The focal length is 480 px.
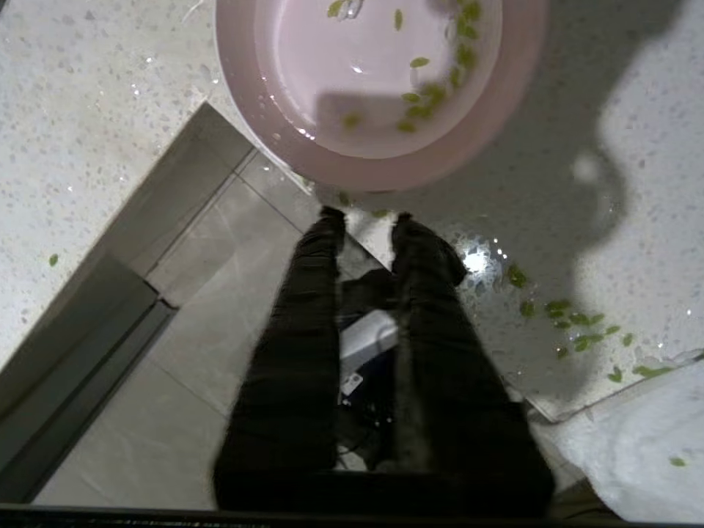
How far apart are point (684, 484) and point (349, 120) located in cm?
30.4

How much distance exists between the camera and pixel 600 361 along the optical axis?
28.3 cm

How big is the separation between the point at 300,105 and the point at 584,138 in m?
0.134

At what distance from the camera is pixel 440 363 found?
0.298 feet

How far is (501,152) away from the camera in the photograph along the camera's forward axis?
0.237m

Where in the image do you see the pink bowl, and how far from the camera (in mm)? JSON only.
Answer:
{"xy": [378, 81], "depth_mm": 223}

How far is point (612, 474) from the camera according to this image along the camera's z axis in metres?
0.312

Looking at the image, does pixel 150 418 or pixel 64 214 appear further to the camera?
pixel 150 418

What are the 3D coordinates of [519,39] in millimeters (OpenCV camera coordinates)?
(70, -95, 210)

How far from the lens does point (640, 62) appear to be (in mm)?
220

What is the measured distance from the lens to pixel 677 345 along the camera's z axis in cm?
27.7

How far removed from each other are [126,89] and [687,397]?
349 mm

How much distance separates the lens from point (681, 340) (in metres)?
0.276

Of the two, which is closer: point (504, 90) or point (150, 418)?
point (504, 90)

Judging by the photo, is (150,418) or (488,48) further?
(150,418)

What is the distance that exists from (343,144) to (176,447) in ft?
4.270

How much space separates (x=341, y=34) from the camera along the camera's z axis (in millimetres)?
215

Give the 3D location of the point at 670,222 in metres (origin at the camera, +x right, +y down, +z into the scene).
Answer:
(0.157, -0.020, 0.250)
